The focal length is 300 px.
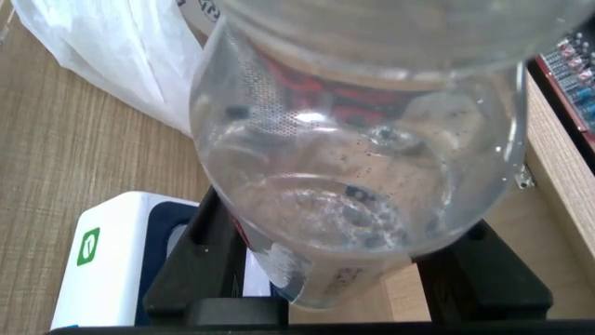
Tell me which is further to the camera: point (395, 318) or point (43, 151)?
point (395, 318)

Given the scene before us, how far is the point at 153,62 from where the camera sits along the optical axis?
18.5 centimetres

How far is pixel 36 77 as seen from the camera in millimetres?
188

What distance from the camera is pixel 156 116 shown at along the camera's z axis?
0.22 metres

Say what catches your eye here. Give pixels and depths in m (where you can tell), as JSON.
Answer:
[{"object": "bottle", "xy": [363, 177]}, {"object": "scanner", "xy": [112, 270], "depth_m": 0.140}]

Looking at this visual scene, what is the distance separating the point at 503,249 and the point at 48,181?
217 millimetres

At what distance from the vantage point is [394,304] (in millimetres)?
439

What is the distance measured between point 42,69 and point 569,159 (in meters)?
0.38

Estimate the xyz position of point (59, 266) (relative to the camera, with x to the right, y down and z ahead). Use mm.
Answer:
(-127, 54, 162)

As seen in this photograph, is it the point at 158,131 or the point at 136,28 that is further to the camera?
the point at 158,131

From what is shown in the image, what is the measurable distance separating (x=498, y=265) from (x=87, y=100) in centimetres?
24.5

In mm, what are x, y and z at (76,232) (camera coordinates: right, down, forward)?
(-123, 38, 169)

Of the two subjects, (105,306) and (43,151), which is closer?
(105,306)

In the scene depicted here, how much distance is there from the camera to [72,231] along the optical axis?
0.17 meters

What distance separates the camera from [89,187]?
0.619 ft

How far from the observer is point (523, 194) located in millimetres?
290

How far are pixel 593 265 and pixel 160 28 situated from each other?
339 millimetres

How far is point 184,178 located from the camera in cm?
25.0
